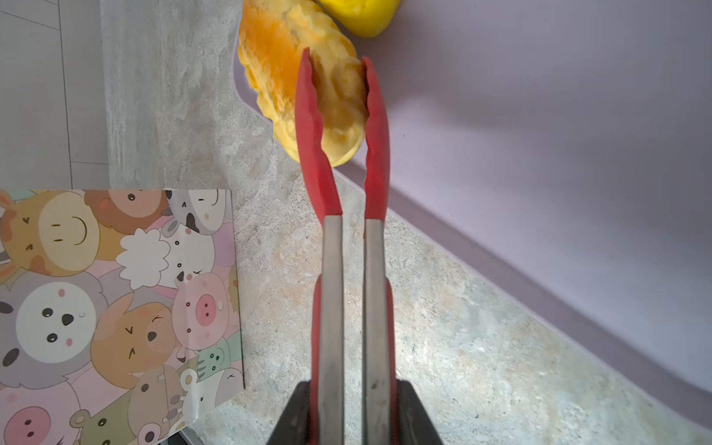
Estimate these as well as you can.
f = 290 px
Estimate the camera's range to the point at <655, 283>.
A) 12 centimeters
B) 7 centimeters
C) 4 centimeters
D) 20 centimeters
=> A
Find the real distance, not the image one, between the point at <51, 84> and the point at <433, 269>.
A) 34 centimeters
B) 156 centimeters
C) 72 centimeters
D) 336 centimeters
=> C
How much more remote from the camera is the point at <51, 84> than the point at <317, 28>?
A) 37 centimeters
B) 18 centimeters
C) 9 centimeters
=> A
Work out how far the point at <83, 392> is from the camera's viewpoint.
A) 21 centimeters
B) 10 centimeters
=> A
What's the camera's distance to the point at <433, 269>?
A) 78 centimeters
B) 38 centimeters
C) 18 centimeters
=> C
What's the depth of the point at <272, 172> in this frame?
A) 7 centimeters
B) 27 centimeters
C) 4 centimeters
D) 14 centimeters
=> B
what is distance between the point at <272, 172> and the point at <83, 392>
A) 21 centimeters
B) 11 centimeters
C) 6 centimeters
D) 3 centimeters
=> A
